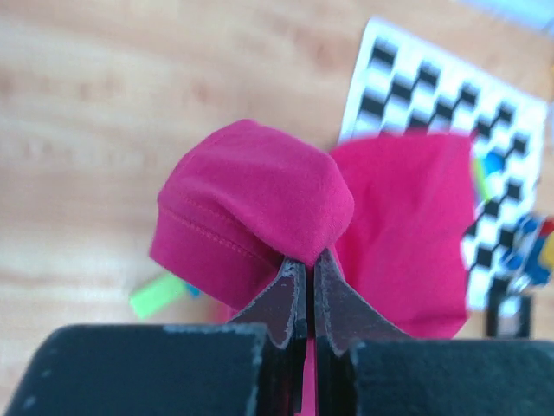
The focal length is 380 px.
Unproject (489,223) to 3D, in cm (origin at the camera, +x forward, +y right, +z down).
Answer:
(51.5, 31.0, 2.2)

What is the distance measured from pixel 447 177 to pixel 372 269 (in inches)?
5.67

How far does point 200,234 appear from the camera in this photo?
14.5 cm

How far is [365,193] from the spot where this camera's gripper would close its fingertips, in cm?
29.5

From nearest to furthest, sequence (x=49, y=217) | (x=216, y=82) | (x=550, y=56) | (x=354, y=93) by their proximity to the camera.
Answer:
(x=49, y=217)
(x=216, y=82)
(x=354, y=93)
(x=550, y=56)

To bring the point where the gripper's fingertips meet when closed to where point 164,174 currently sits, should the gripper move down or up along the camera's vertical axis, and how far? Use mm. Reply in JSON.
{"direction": "up", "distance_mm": 54}

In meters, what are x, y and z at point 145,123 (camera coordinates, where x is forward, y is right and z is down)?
(0.406, -0.136, -0.088)

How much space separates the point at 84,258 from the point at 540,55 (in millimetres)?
717

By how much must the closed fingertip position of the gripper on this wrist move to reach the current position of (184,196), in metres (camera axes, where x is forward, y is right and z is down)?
(0.002, -0.050, -0.023)

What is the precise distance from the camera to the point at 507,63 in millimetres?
552

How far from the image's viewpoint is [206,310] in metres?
0.41

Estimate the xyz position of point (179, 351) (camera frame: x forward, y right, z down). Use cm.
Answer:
(3.4, -0.9, 1.3)

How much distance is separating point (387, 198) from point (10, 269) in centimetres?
37.9

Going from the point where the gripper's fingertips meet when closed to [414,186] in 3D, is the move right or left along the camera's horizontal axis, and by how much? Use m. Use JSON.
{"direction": "right", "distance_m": 0.148}

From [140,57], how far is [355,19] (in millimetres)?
272

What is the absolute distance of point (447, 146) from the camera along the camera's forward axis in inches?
16.67

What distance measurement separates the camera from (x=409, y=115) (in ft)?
1.62

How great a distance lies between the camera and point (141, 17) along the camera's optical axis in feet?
1.36

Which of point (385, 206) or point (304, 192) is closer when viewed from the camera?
point (304, 192)

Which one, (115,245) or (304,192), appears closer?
(304,192)

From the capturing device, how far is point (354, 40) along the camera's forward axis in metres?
0.48

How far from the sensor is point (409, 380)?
31mm

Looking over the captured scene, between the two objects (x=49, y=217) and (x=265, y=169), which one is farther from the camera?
(x=49, y=217)

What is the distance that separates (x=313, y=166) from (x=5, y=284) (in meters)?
0.35

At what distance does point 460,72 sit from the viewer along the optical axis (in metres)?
0.52

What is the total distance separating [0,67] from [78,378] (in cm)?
44.5

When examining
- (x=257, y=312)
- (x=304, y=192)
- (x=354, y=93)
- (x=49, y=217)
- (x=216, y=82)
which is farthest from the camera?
(x=354, y=93)
